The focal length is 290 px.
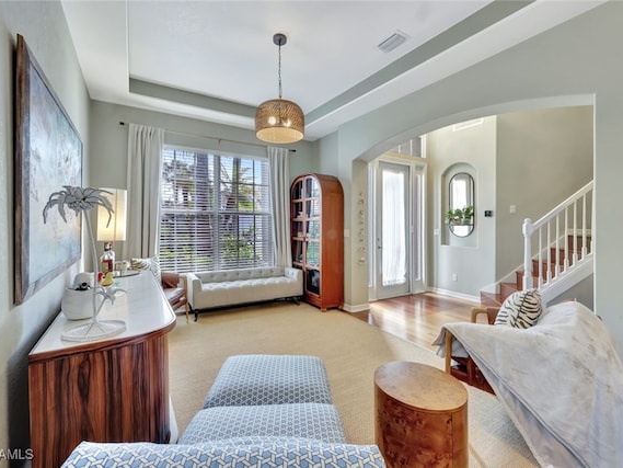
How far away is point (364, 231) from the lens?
15.2ft

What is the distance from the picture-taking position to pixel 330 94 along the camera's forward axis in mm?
3954

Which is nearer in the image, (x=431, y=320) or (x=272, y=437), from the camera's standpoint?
(x=272, y=437)

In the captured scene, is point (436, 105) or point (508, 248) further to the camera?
point (508, 248)

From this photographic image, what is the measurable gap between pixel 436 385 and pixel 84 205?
1.81 m

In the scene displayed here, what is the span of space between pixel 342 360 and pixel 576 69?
301 centimetres

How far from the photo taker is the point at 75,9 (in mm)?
2090

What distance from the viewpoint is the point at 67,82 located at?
2.25m

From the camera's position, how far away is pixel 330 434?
3.75 ft

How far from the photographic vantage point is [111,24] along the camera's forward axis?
2275 mm

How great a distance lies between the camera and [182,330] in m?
3.61

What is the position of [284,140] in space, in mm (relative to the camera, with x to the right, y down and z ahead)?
(-293, -983, 3099)

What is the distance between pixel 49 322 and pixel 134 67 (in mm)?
2915

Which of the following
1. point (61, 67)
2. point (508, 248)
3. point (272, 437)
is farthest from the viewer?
point (508, 248)

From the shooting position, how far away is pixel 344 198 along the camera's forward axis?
465 cm

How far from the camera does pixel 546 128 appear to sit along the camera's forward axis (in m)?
4.77

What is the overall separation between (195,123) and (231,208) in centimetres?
140

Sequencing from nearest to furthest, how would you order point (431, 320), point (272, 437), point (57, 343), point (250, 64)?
point (272, 437) → point (57, 343) → point (250, 64) → point (431, 320)

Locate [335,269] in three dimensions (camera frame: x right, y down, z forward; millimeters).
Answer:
(372, 550, 4614)

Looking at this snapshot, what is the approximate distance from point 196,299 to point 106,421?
9.33 ft

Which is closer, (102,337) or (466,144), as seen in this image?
(102,337)

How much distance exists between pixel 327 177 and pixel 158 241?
266 centimetres

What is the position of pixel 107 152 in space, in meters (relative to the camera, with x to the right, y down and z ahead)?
(-2.71, -1.08, 3.87)
